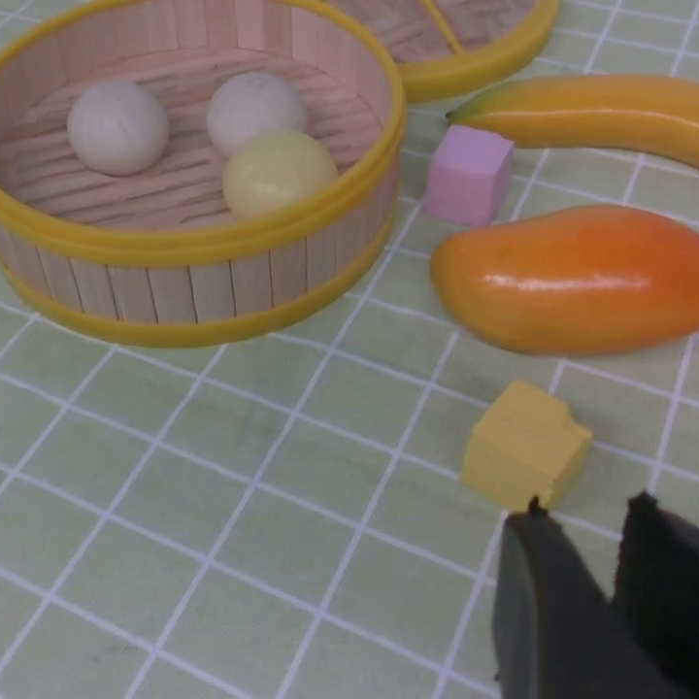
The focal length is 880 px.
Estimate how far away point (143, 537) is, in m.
0.36
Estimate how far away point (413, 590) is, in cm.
33.3
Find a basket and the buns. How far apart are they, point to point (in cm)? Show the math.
Basket: at (183, 282), depth ≈ 38.9 cm
Buns: at (118, 125), depth ≈ 45.0 cm
Difference across the image ≈ 9.3 cm
Depth difference = 45.0 − 38.9 = 6.1 cm
Straight-line distance = √(difference across the image² + depth difference²) = √(9.3² + 6.1²) = 11.1 cm
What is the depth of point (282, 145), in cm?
41.4
